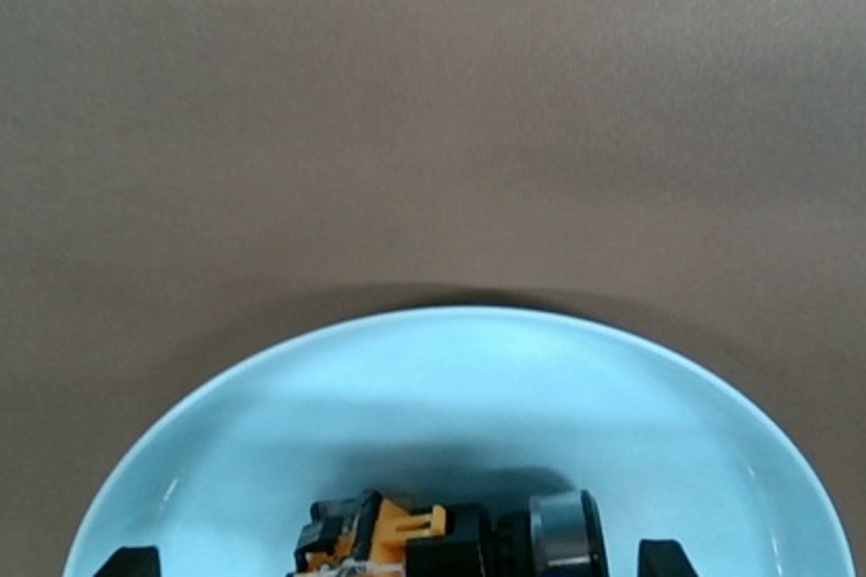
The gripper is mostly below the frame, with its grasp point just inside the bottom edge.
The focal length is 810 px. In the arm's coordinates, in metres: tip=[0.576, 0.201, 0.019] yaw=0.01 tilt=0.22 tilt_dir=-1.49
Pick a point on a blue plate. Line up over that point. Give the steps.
Blue plate: at (429, 403)
Spot straight below the gripper: (406, 544)
Offset right in the picture ≈ 0.005 m
Offset up in the picture ≈ 0.020 m
Picture right, in the arm's axes = (cos(yaw), sin(yaw)) = (cos(0.01), sin(0.01)) = (1.000, 0.010)
Picture up, in the arm's axes = (-sin(yaw), cos(yaw)) = (-0.010, 1.000)
Move = offset right × picture right + offset up × picture up = 0.005 × (1.000, 0.010) + 0.020 × (-0.010, 1.000) = (0.005, 0.020) m
New position = tip + move = (0.576, 0.201) + (0.005, 0.020) = (0.581, 0.221) m
Distance to move = √(0.005² + 0.020²) = 0.021 m
Lined up already (within 0.02 m)? 0.021 ≥ 0.02, so no
